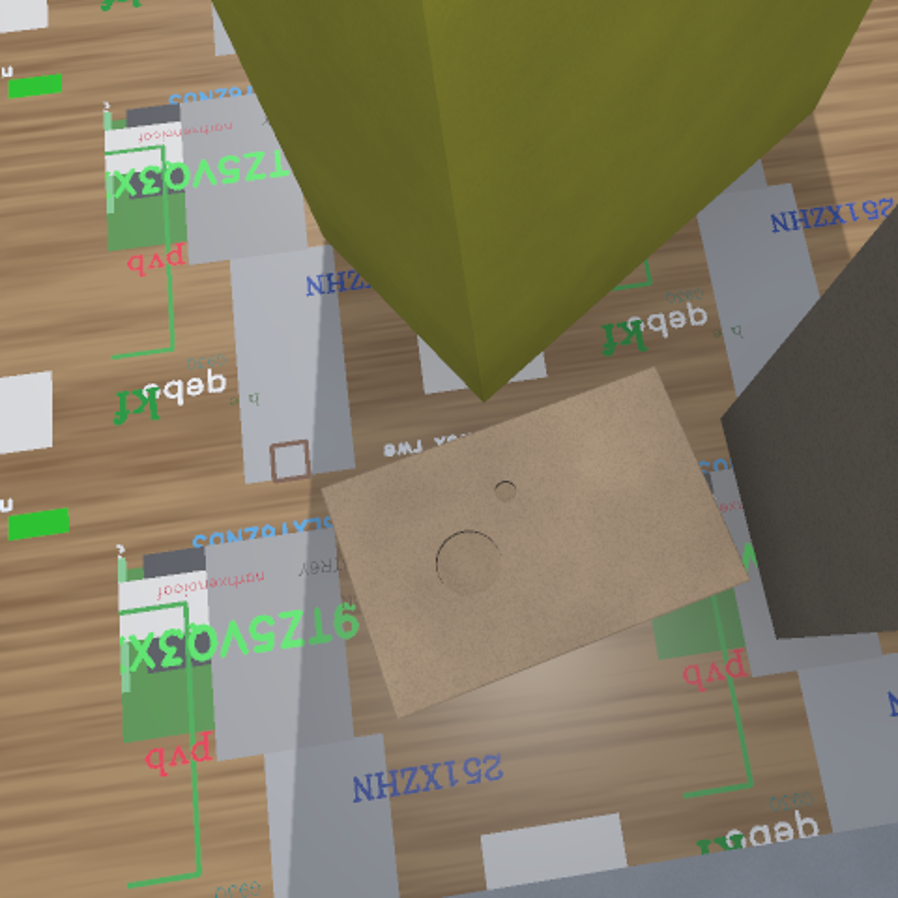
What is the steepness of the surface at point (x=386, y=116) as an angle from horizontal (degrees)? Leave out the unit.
90
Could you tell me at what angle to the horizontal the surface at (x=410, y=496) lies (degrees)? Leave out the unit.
0
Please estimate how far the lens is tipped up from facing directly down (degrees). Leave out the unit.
15
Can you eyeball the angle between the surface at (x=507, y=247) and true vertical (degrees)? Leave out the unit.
0
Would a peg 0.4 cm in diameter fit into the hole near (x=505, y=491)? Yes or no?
yes
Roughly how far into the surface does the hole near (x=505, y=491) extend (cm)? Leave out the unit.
0.3
